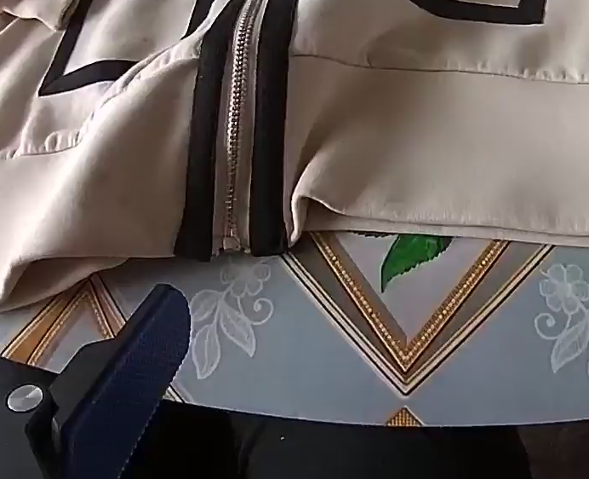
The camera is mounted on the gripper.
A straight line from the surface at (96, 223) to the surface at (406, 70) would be 17 cm long.
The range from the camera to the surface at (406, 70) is 26 cm.
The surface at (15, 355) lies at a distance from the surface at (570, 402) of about 26 cm.
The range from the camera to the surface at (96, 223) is 21 cm.
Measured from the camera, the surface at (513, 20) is 26 cm away.
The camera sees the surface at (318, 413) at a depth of 20 cm.
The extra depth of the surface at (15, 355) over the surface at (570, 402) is 6 cm.
